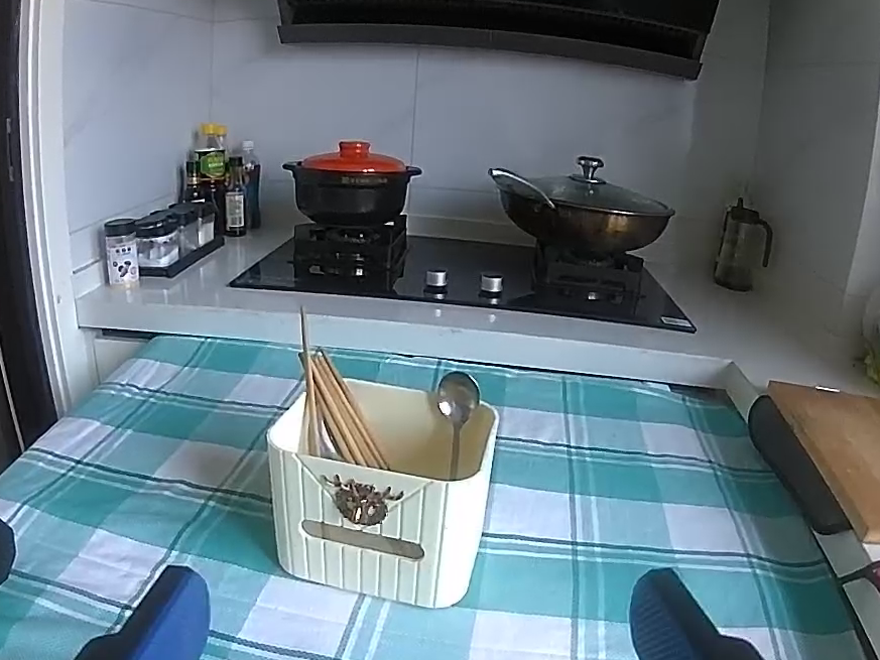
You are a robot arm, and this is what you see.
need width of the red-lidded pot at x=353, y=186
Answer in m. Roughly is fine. 0.20 meters.
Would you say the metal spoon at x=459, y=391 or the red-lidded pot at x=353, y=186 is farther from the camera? The red-lidded pot.
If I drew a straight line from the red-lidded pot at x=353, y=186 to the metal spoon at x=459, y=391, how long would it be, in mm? 644 millimeters.
